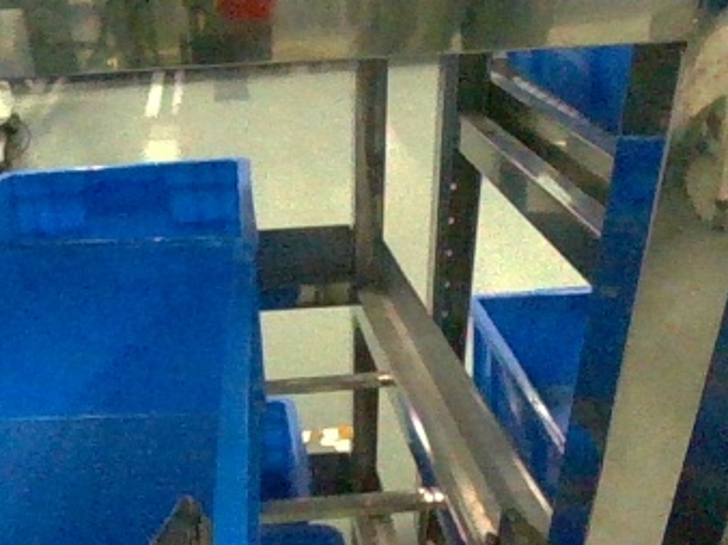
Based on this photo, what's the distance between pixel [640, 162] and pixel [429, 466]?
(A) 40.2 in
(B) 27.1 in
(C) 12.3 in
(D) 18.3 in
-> D
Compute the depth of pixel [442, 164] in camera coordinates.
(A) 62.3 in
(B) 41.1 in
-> B
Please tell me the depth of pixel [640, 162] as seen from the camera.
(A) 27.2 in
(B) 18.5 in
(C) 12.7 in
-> C
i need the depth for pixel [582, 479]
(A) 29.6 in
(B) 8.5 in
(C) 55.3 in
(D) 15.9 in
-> D
